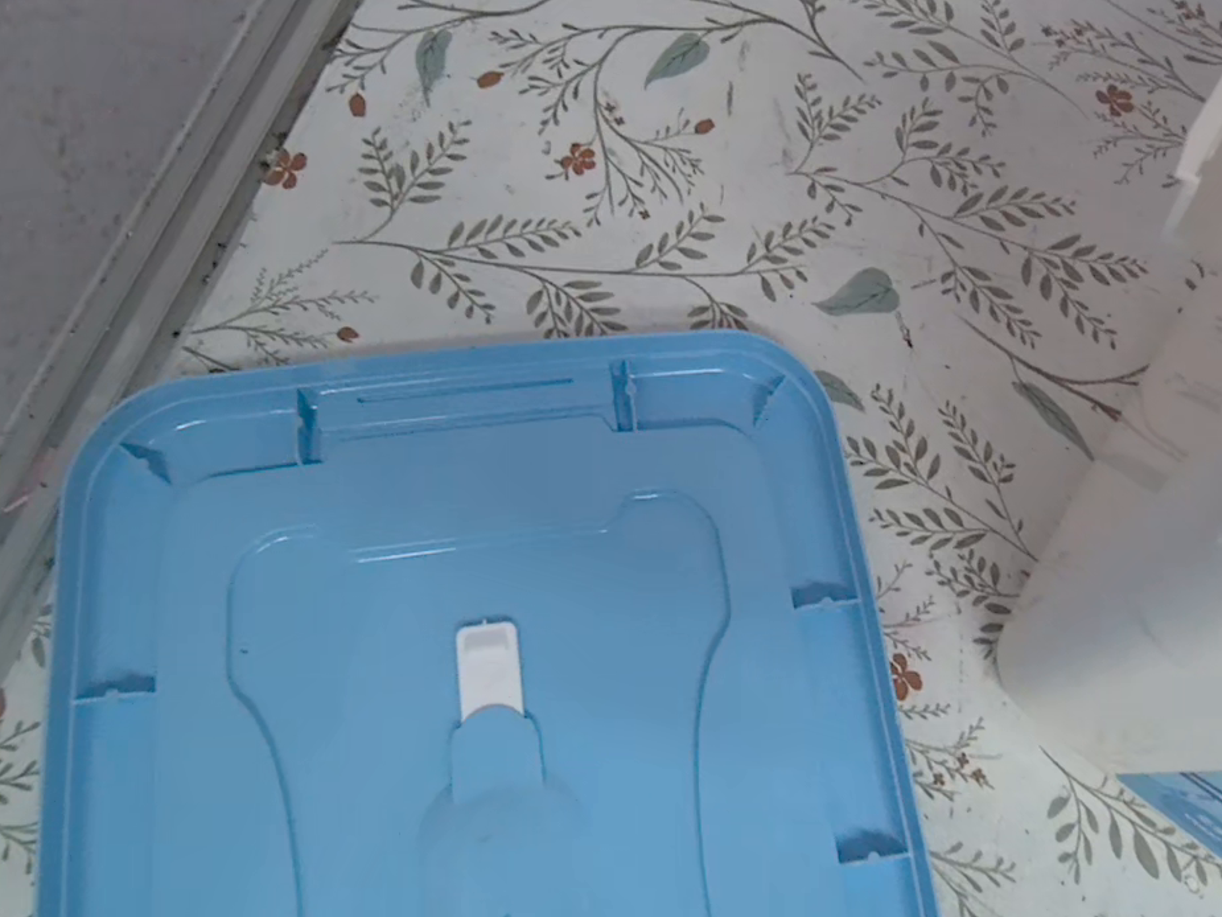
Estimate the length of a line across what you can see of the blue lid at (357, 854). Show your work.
Real span ≈ 25.3 cm
Endpoints: (45, 854), (925, 854)
Span in the image = 925 - 45 = 880 px
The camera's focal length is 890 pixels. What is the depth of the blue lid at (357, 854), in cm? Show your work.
Distance from the camera = focal length × real span / span in the image = 890 × 25.3 / 880 = 25.6 cm
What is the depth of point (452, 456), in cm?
29.5
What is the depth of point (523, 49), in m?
0.349
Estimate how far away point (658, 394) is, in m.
0.307
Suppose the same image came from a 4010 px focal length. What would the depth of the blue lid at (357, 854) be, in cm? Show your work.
Distance from the camera = focal length × real span / span in the image = 4010 × 25.3 / 880 = 115.3 cm
